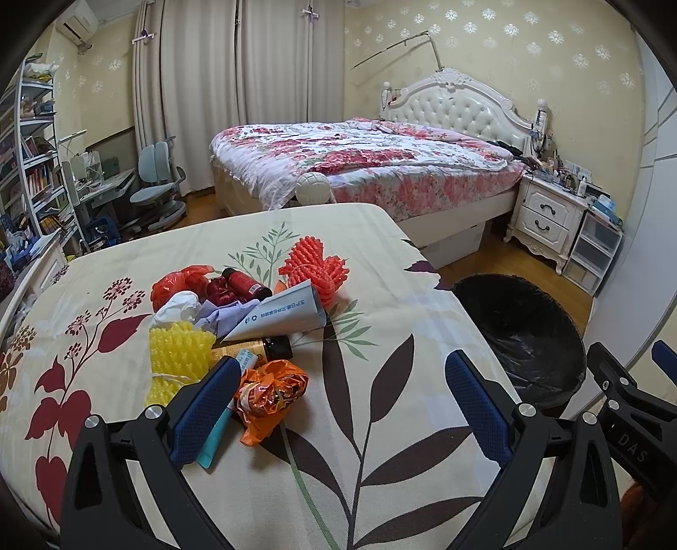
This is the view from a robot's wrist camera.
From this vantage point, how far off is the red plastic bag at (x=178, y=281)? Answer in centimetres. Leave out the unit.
22.7
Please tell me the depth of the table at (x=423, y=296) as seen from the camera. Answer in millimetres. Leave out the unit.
276
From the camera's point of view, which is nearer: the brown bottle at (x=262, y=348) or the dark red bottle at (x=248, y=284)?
brown bottle
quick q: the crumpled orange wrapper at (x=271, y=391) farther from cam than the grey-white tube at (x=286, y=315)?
No
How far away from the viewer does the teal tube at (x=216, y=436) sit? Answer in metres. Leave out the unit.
0.140
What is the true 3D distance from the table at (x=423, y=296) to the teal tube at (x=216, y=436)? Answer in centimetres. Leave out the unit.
24.0
